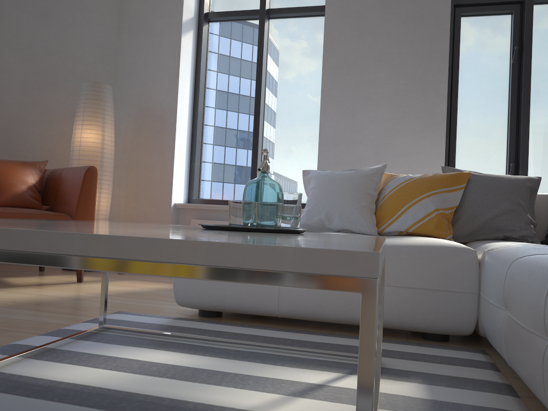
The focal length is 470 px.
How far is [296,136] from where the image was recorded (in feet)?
14.7

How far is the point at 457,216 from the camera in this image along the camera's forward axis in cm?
257

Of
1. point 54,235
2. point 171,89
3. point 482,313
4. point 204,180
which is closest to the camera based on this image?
point 54,235

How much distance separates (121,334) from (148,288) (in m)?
1.30

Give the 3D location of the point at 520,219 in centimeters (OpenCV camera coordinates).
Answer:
(129, 7, 248)

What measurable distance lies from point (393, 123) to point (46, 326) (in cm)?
290

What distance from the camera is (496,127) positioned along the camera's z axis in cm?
407

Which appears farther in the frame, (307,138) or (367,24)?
(307,138)

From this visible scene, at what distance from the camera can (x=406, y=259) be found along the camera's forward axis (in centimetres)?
198

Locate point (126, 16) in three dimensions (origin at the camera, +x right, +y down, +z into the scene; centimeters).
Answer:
(-139, -177, 445)

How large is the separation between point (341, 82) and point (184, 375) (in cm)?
308

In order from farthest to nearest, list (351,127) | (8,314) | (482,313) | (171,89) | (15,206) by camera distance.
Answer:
(171,89), (351,127), (15,206), (8,314), (482,313)

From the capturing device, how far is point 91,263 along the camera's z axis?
68 cm

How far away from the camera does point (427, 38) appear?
3785mm

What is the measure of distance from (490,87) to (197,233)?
3.91m

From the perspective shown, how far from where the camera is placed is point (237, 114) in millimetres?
4637

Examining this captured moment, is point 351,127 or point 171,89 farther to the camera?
point 171,89

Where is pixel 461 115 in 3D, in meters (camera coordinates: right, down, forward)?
(1.63, -0.78, 4.14)

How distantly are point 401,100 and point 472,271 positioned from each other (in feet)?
7.23

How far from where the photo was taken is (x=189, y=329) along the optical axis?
197cm

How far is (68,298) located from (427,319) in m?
1.87

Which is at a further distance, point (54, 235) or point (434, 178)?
point (434, 178)

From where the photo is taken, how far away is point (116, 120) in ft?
14.5
